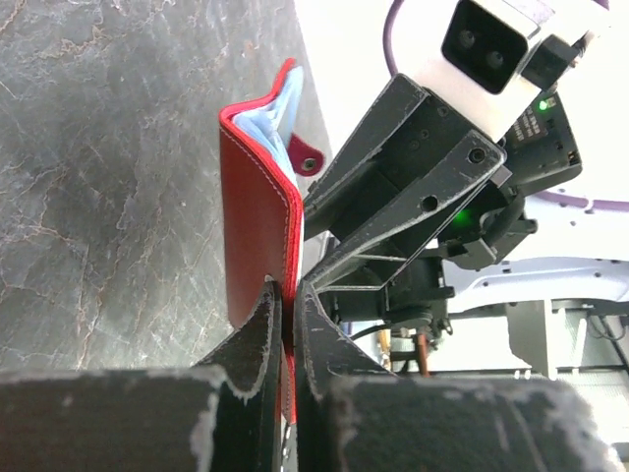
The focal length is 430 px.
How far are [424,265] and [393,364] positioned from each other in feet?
12.250

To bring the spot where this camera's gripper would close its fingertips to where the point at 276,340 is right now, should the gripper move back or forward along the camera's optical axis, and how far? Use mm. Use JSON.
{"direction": "back", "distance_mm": 56}

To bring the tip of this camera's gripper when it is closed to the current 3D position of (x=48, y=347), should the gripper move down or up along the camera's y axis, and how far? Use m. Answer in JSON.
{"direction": "down", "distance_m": 0.022}

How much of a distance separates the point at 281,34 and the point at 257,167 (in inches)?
17.35

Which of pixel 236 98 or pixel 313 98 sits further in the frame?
pixel 313 98

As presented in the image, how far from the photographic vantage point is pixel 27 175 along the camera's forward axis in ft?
0.490

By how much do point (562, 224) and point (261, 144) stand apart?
1.034 ft

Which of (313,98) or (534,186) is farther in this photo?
(313,98)

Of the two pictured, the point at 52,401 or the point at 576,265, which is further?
the point at 576,265

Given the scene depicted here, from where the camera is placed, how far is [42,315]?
5.87 inches

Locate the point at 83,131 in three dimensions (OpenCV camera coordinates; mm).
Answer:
(-101, -46, 179)

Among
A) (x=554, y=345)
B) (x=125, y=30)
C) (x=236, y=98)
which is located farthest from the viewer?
(x=554, y=345)

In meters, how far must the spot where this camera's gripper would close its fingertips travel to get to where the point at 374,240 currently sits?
0.076

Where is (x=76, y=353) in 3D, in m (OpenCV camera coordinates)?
(-0.094, 0.046, 0.161)

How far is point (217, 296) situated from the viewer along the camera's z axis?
27.8 centimetres

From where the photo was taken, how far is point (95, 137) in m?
0.186

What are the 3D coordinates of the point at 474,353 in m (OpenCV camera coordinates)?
(1.737, 1.284, 4.710)

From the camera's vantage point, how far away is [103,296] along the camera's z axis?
0.586 feet

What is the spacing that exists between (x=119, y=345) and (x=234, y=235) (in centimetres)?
7.9

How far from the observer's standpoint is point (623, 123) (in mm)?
668

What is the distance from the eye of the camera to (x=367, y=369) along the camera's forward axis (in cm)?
7.7

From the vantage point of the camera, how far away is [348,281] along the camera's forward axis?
23.5cm

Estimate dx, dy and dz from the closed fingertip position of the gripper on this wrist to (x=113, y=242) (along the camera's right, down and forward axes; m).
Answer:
(-0.083, -0.016, 0.040)

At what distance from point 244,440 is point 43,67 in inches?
6.95

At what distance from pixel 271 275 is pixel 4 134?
106 millimetres

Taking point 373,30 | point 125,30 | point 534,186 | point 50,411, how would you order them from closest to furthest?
point 50,411
point 125,30
point 534,186
point 373,30

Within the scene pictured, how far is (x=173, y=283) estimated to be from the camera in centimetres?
23.1
